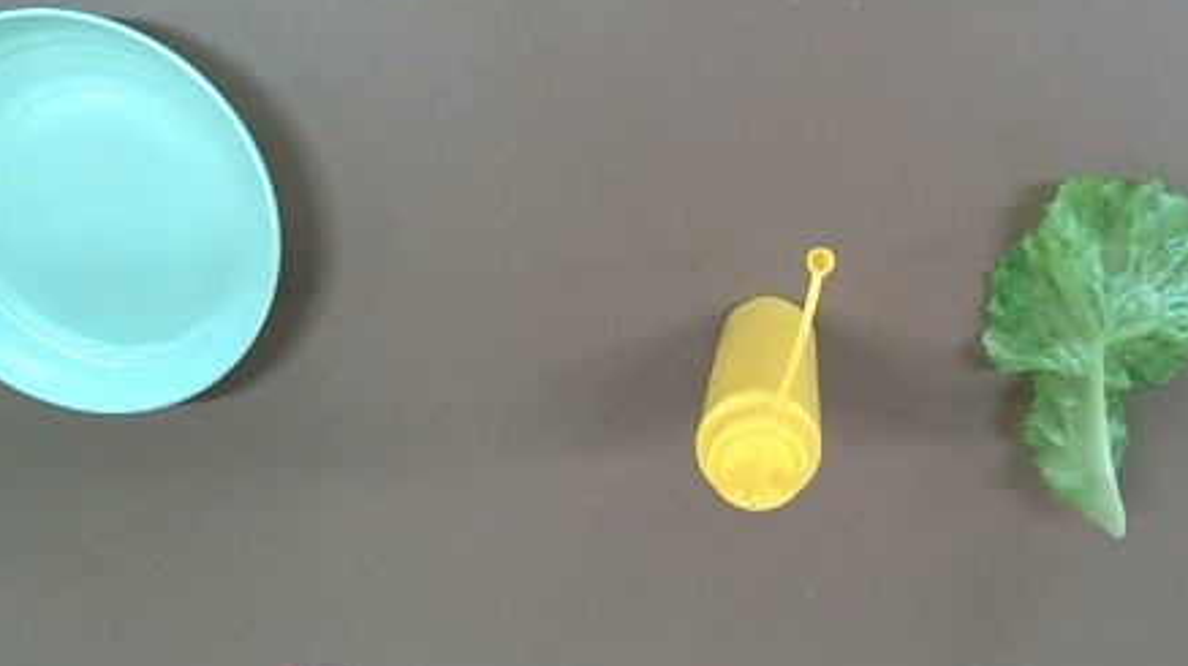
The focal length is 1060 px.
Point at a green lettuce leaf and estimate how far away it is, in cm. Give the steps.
Pixel: (1124, 286)
Opposite edges: (1035, 450), (1164, 189)
Size in the image = √((1164 - 1035)² + (450 - 189)²) = 291 px
Actual size ≈ 14.0 cm
Distance from the camera = focal length · actual size / size in the image = 1060 · 14.0 / 291 = 51.0 cm
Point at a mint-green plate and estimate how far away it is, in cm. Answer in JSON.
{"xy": [77, 218], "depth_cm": 52.7}
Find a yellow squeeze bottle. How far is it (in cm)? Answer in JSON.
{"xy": [762, 444], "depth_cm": 38.8}
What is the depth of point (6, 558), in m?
0.592
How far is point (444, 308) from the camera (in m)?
0.538
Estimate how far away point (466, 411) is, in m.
0.554
